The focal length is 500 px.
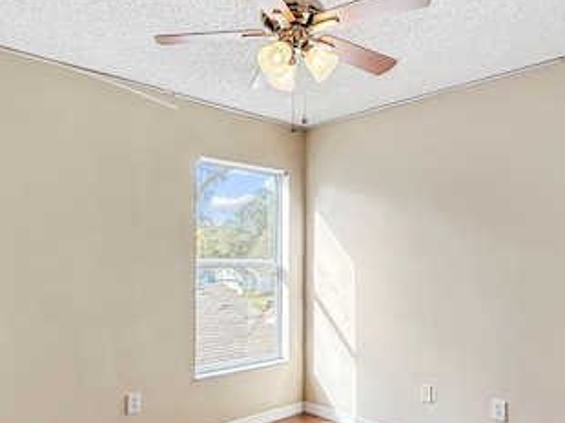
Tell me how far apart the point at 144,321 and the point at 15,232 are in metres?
0.97

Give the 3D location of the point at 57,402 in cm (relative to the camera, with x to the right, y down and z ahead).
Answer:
(-133, 114, 284)

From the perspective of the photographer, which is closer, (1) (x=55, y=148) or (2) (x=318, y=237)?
(1) (x=55, y=148)

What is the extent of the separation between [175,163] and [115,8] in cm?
126

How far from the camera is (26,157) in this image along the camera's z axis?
290 cm

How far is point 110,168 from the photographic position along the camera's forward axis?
3.22 meters

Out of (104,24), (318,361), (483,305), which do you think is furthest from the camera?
(318,361)

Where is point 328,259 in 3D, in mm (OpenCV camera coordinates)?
(388, 425, 4097)

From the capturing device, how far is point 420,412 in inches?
133

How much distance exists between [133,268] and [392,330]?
1.89m

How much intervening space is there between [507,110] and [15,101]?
2.90 metres

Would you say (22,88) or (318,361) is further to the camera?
(318,361)

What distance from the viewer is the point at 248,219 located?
408 centimetres

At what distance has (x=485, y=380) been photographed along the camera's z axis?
3047mm

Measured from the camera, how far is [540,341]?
283 cm

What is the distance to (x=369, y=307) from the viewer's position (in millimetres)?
3750

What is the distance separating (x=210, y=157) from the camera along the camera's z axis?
3749 millimetres

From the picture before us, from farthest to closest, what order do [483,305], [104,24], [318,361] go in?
[318,361], [483,305], [104,24]

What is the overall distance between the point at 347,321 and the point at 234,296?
93cm

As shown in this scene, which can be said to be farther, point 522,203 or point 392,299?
point 392,299

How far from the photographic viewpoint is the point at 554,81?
2963 mm

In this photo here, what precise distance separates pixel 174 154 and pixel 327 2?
160 centimetres

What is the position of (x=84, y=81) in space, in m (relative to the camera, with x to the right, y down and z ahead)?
(-1.21, -0.77, 3.18)
